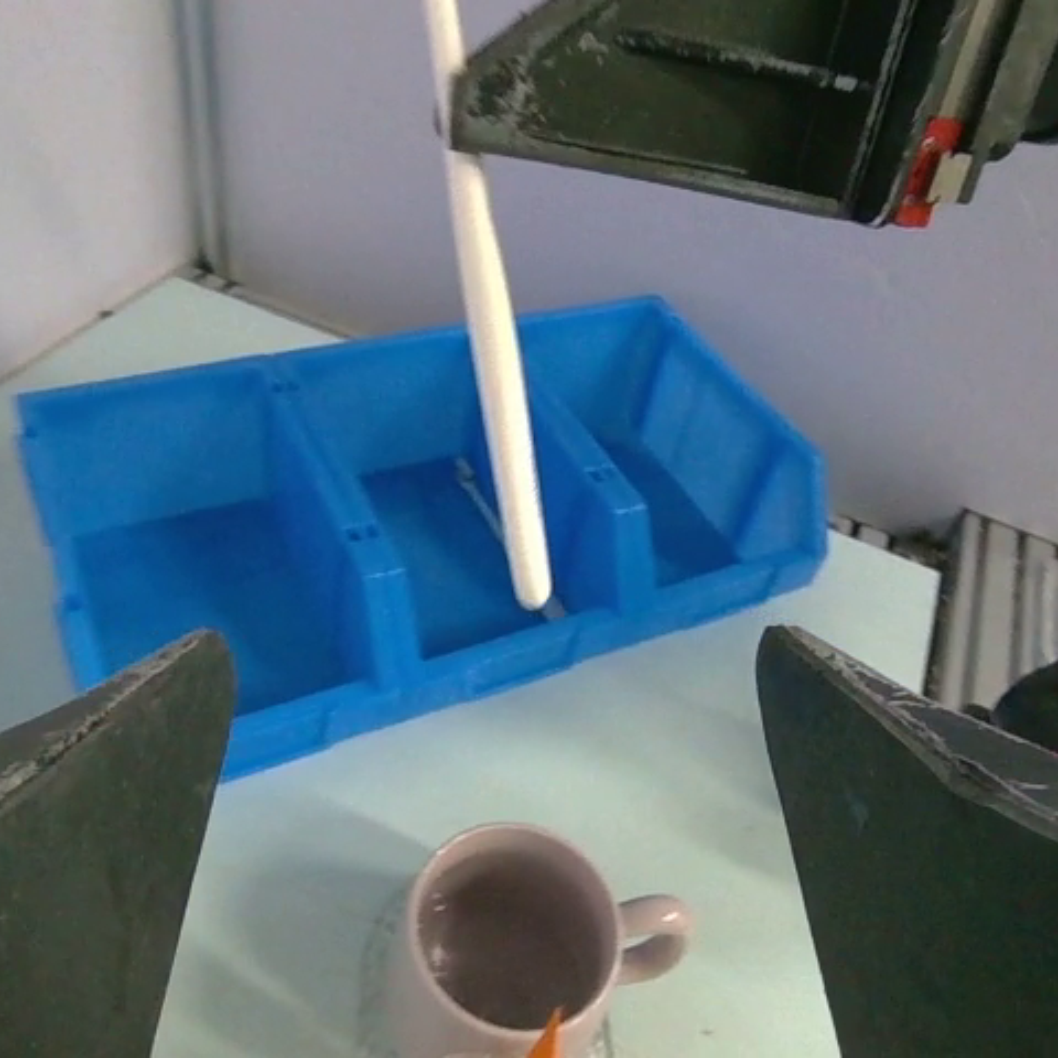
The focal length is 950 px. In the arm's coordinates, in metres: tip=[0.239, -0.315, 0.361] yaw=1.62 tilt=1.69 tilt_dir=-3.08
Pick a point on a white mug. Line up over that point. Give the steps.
White mug: pixel (516, 926)
Where the gripper would land: below the picture
Offset right in the picture ≈ 0.049 m
Offset up in the picture ≈ 0.107 m
Picture right, in the arm's axes = (cos(yaw), sin(yaw)) = (cos(1.62), sin(1.62)) = (-0.049, 0.999)
Picture up, in the arm's axes = (-sin(yaw), cos(yaw)) = (-0.999, -0.049)
Move = offset right × picture right + offset up × picture up = 0.049 × (-0.049, 0.999) + 0.107 × (-0.999, -0.049) = (-0.109, 0.044) m
Target = tip + move = (0.239, -0.315) + (-0.109, 0.044) = (0.130, -0.271) m
Length of the move = √((-0.109)² + 0.044²) = 0.118 m
Lined up before the move (within 0.02 m)? 0.118 ≥ 0.02, so no
